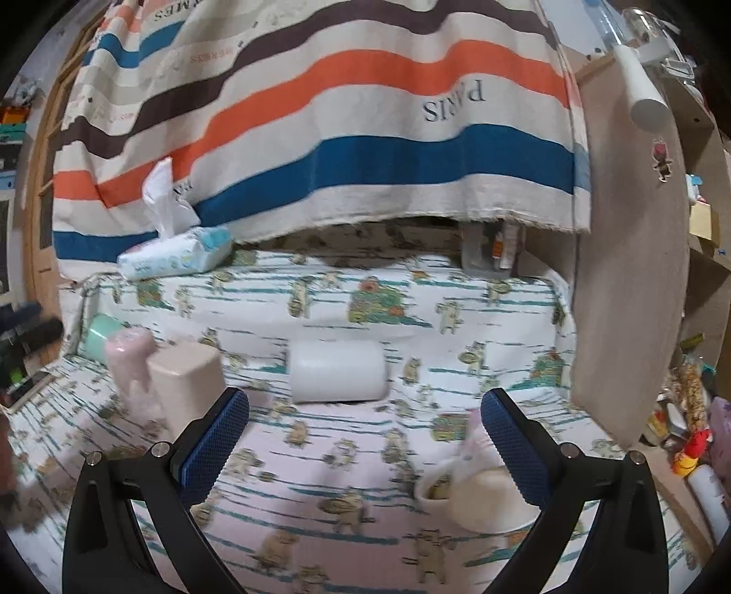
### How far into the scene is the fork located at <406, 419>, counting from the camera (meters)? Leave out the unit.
Can't see any fork.

### Give me the range from the camera to point <161, 363>. (Unit: meters) Leave out the unit.
0.196

### Let me know the depth of point <463, 121>. (Unit: meters) Leave out the unit.
0.275

### Point to a white mug, then give the depth in meters.
<480, 489>, 0.141 m

